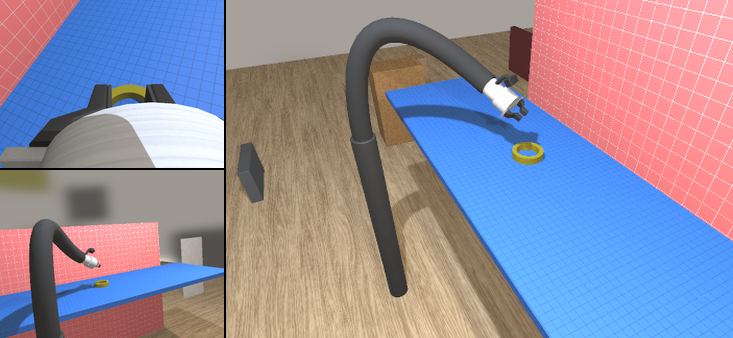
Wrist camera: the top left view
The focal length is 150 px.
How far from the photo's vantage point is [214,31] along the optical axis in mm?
291

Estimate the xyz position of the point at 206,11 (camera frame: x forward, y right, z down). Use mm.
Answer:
(319, 201, -154)

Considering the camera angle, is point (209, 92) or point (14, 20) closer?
point (209, 92)

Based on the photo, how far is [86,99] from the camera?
0.889ft

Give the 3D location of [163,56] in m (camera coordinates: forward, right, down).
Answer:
(0.285, 0.097, -0.052)

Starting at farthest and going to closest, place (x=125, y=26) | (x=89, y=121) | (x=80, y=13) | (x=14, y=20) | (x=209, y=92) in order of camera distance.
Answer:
(x=14, y=20) → (x=80, y=13) → (x=125, y=26) → (x=209, y=92) → (x=89, y=121)

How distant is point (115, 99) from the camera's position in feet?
0.804

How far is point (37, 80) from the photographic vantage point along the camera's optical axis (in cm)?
31.2

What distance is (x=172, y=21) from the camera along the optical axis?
12.71 inches

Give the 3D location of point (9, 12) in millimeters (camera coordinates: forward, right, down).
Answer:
(511, -347, -243)

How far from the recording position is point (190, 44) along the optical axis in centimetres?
28.7

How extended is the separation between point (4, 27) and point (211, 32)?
0.604 metres

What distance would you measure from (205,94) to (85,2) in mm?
372

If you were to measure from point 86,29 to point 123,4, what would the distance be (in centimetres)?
11.5

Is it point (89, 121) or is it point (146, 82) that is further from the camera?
point (146, 82)

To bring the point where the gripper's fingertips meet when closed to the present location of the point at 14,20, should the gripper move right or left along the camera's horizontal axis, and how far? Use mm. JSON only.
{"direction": "left", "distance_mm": 356}

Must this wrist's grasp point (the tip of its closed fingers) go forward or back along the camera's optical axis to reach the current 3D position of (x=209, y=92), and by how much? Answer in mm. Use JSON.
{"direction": "forward", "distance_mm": 135}

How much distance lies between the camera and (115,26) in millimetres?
346

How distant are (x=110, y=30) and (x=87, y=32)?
5.5 cm

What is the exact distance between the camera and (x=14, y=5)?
0.517 metres

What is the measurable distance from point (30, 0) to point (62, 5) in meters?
0.177

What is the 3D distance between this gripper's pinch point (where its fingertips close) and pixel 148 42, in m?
0.233

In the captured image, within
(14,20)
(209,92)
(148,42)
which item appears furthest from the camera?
(14,20)

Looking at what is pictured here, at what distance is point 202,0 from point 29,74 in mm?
416

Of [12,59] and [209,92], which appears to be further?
[12,59]

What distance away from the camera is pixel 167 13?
0.338m

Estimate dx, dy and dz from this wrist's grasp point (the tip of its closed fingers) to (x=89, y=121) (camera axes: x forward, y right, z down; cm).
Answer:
(-6.4, -1.7, 0.1)
